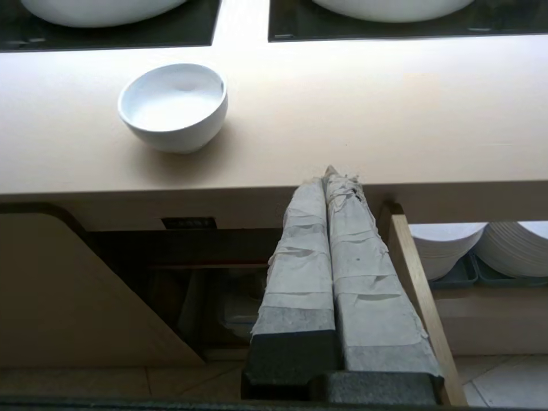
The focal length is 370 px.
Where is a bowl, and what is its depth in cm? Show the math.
Location: (172, 101)
Opposite edges: (118, 108), (226, 108)
Span in the image = 226 - 118 = 108 px
Physical span ≈ 11.3 cm
Depth = focal length * physical span / span in the image = 370 * 11.3 / 108 = 38.7 cm
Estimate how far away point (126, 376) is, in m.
1.137
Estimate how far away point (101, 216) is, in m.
0.417
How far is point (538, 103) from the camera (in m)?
0.446
